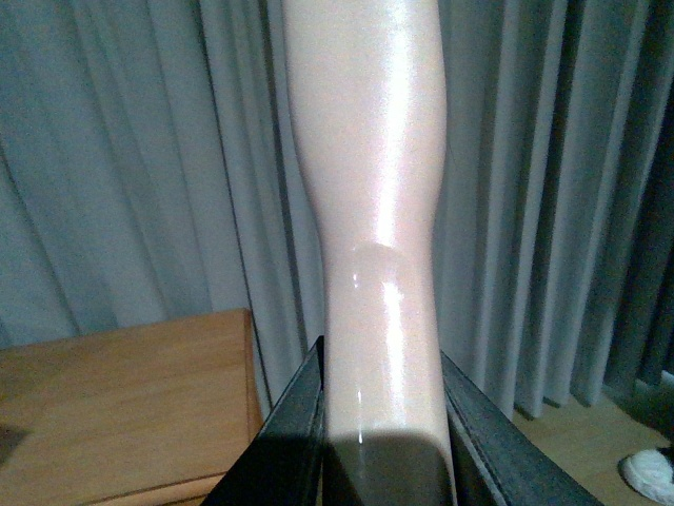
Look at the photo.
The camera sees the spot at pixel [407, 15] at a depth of 0.089 m.
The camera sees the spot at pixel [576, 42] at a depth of 0.751 m.
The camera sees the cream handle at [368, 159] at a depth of 0.084 m.
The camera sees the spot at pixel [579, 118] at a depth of 0.824 m.
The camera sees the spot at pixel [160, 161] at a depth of 0.746 m.
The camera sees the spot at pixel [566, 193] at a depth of 0.884 m.
